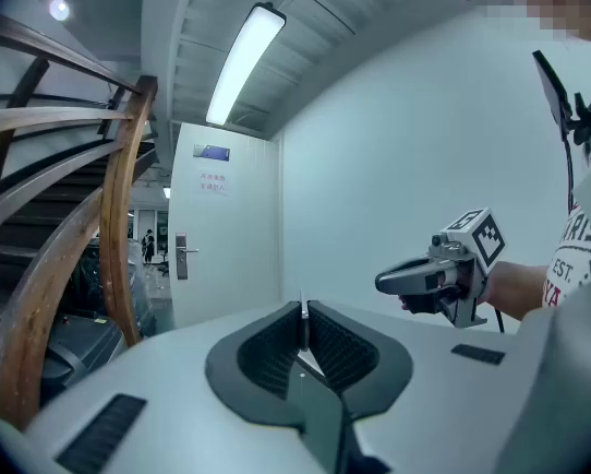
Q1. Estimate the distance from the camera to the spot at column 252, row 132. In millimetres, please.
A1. 1682 mm

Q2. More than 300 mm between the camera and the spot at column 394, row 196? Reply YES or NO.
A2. YES

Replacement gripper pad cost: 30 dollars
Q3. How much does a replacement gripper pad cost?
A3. A replacement gripper pad costs 30 dollars.

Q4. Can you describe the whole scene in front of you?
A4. I see a pale indoor space with a curving staircase on the left, a closed-looking white door with a metal handle, and a long bright ceiling light. On the right, a person is holding a handheld device with a black-and-white marker on it, and dark gripper fingers are in front of me at the bottom. Someone else is visible in the distance on the left.

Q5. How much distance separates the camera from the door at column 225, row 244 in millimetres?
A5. 1263 mm

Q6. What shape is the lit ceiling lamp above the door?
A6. A long, narrow bar

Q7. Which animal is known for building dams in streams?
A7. Beavers are known for building dams in streams.

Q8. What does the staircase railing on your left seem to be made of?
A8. It seems to be made of brown wood.

